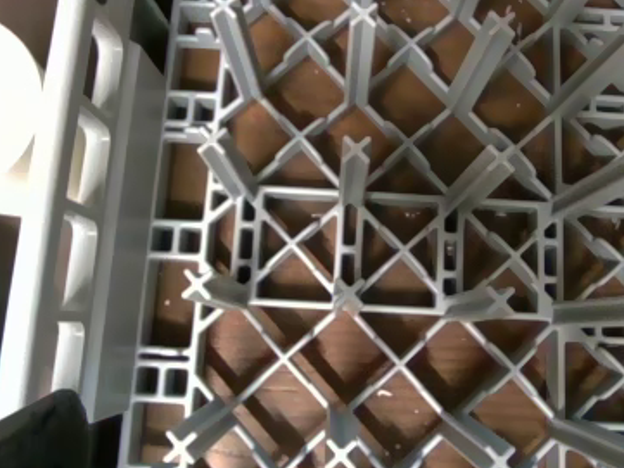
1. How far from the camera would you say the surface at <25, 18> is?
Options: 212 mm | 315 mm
315 mm
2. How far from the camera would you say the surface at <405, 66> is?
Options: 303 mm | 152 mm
303 mm
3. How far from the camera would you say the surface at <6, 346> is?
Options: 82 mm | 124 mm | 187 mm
187 mm
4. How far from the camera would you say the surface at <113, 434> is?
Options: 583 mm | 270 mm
270 mm
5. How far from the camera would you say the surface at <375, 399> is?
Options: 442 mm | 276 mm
276 mm
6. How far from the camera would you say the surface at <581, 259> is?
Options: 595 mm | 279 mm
279 mm
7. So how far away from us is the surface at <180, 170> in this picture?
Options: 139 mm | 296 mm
296 mm
